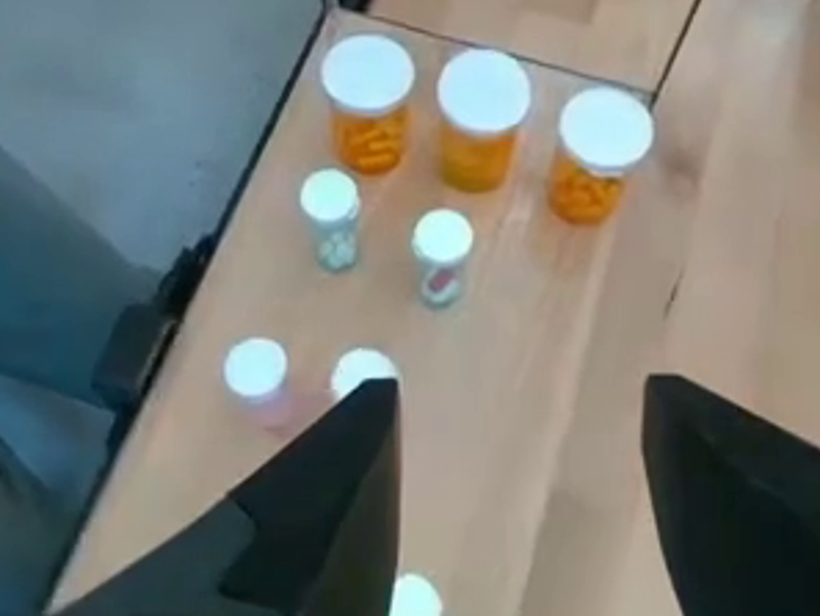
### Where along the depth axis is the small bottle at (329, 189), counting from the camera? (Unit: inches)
The depth is 16.3 in.

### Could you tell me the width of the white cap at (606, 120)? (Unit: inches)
Best guess: 1.8 in.

